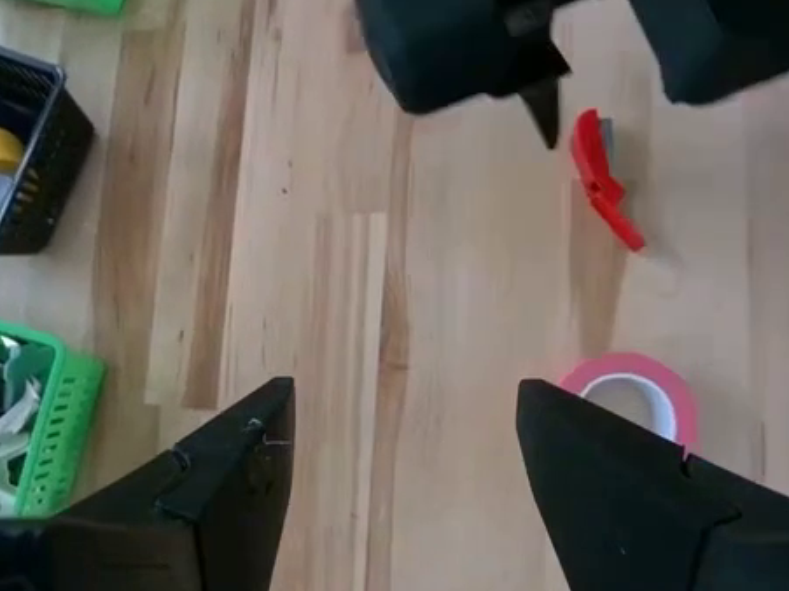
Scanning the camera image from right to left, does the pink tape at (635, 396) show up later than the gripper?
Answer: no
Suppose two grippers wait at opposite side edges of the image. Which one, right or left, has the shorter reach to the pink tape at (635, 396)?
Answer: right
